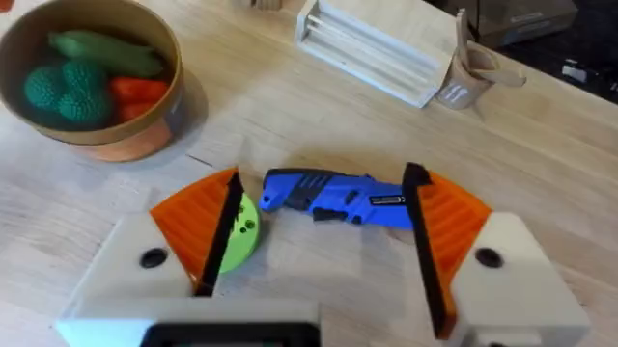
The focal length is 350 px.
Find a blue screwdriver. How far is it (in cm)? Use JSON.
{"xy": [337, 197], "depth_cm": 35.2}
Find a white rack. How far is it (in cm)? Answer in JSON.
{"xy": [372, 48], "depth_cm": 44.2}
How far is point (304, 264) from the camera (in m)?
0.36
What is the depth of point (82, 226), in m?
0.34
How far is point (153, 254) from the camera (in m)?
0.12
